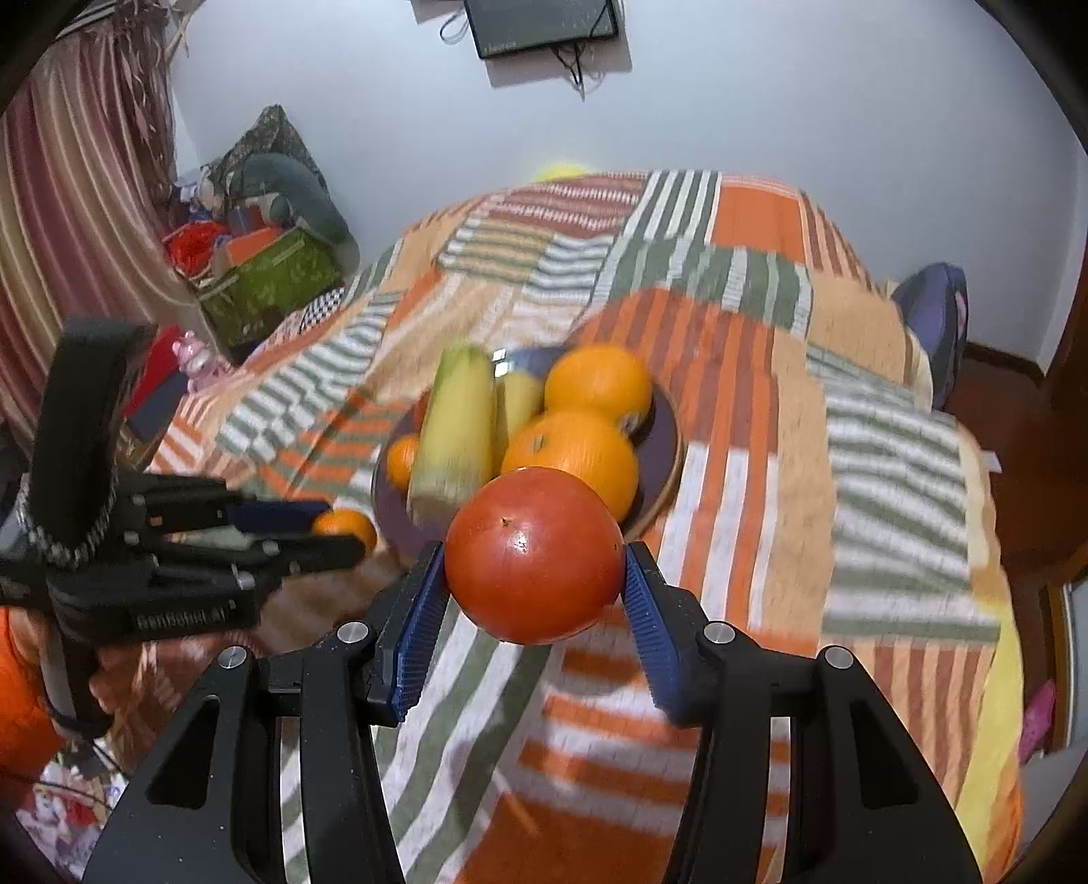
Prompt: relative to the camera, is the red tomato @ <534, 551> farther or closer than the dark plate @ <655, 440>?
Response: closer

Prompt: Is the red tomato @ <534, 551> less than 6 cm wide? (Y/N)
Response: Y

